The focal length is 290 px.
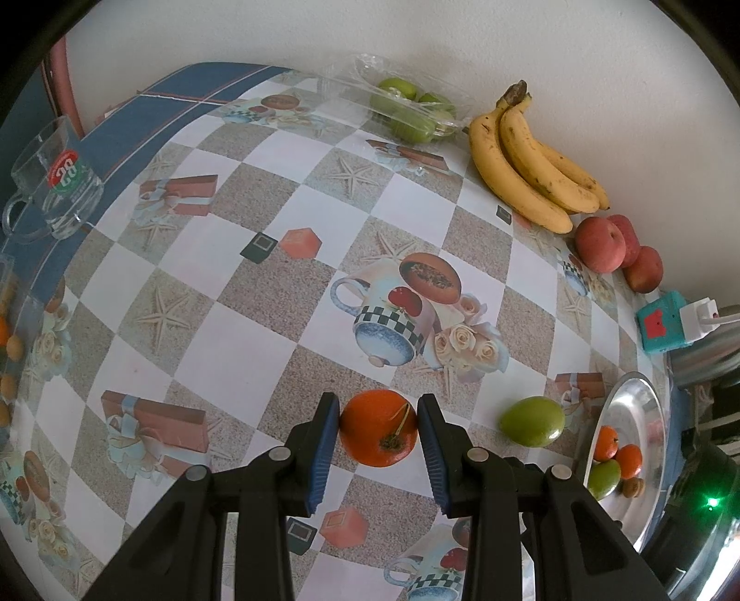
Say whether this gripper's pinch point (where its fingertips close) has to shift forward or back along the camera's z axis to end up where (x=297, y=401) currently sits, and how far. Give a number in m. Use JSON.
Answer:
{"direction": "forward", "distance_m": 0.034}

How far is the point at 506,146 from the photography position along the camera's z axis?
0.782 feet

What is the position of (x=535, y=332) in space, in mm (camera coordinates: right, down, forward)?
(141, 6, 223)

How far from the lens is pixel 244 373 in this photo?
162 mm

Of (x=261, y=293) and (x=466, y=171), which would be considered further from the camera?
(x=466, y=171)

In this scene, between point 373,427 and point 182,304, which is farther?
point 182,304

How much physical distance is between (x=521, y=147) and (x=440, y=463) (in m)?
0.303

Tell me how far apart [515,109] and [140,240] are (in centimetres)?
39.2

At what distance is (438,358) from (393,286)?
0.199ft

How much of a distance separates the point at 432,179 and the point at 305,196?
127 mm

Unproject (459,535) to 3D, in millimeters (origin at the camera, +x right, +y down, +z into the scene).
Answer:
(61, 150, 156)

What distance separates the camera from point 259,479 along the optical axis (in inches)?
2.46

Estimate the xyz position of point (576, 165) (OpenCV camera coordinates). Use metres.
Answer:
(0.250, -0.200, 0.245)

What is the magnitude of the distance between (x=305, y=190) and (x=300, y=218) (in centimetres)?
3.1

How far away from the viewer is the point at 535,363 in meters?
0.214

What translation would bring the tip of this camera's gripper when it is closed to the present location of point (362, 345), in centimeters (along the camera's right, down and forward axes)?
(-0.8, -2.2, 5.5)

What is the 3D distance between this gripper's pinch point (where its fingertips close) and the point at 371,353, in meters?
0.057

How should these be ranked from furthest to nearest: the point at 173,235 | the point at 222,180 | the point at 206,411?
the point at 222,180
the point at 173,235
the point at 206,411

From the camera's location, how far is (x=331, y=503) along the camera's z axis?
0.486 feet

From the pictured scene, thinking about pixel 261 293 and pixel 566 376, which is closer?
pixel 261 293

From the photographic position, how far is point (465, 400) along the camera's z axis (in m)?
0.190

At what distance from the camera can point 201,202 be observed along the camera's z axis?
18.9 centimetres

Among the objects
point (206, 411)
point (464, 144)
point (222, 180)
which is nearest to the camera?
point (206, 411)

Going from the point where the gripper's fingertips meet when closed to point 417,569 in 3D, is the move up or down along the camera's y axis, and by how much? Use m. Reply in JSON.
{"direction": "down", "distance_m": 0.133}

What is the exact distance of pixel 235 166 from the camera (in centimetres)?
20.5

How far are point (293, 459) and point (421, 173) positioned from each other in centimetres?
27.0

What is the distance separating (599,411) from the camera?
0.716ft
